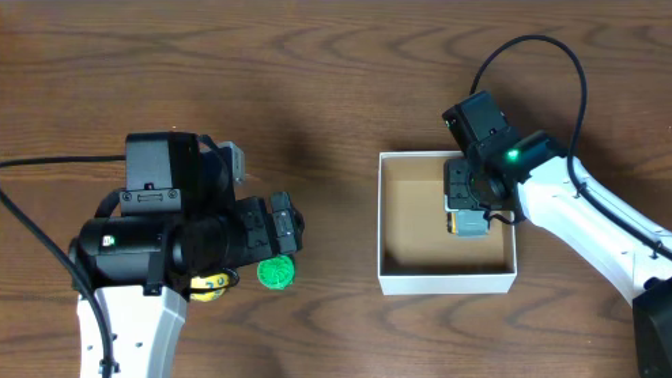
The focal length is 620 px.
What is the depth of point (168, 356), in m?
0.464
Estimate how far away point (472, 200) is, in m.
0.796
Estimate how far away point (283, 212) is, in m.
0.641
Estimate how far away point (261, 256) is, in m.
0.627
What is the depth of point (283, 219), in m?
0.642
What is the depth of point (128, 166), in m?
0.512
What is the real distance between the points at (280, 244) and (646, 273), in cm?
35.8
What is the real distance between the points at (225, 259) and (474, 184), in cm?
30.7
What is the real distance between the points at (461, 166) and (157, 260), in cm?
43.5
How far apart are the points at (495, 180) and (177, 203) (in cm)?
30.0
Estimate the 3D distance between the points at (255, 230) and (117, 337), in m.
0.214
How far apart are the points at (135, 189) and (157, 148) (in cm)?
3.8
